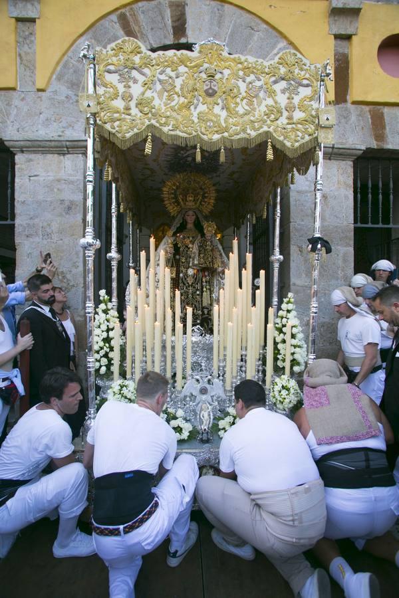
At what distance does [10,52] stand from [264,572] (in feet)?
18.3

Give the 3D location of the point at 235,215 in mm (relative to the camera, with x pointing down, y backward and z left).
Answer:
(-1202, -5559, -522)

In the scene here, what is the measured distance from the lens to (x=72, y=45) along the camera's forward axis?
4.54m

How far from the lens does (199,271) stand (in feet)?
15.1

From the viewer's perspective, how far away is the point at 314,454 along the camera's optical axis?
7.20 feet

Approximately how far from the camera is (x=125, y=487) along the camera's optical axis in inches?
73.7

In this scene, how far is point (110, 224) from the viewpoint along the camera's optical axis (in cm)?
545

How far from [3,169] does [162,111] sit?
474 cm

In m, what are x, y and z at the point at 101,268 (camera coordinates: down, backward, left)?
(-0.40, -5.12, 1.30)

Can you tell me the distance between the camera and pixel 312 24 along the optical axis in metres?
4.72

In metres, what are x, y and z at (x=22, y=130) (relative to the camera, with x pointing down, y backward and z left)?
(-1.93, -4.42, 2.03)

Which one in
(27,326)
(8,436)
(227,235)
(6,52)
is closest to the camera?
(8,436)

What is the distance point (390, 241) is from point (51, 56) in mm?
5564

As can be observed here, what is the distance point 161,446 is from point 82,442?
1.02 metres

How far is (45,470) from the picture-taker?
2762 mm

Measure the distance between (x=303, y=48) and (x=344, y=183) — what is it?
171 cm

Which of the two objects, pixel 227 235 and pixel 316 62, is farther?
pixel 227 235

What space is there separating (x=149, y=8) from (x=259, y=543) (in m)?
5.52

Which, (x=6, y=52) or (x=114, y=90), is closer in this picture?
(x=114, y=90)

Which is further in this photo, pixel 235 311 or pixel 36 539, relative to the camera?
pixel 235 311

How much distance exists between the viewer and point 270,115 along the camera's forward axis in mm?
3033

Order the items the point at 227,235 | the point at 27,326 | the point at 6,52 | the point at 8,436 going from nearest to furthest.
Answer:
1. the point at 8,436
2. the point at 27,326
3. the point at 6,52
4. the point at 227,235

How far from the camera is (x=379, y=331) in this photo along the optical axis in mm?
3291
